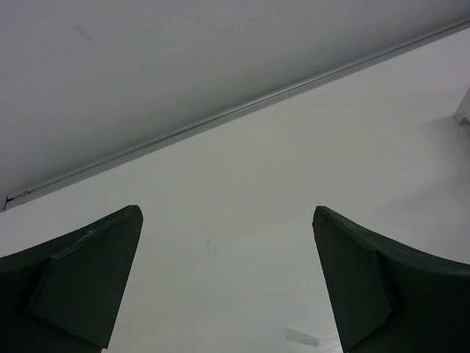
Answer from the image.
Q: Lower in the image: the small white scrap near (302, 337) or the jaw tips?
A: the small white scrap near (302, 337)
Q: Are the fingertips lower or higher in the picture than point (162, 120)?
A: lower
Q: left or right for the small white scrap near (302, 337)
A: right
